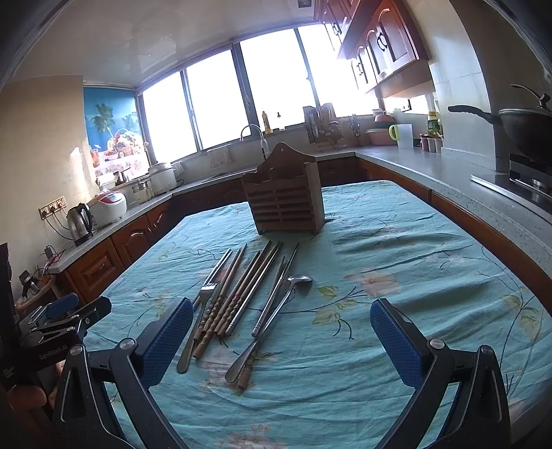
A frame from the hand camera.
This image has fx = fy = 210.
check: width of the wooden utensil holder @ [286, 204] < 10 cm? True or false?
False.
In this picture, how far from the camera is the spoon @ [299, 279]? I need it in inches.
11.0 in.
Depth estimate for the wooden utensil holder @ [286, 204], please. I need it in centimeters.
41.4 cm.
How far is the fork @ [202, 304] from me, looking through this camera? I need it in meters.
0.282 m.
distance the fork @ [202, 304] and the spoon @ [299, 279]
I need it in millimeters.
144 mm.
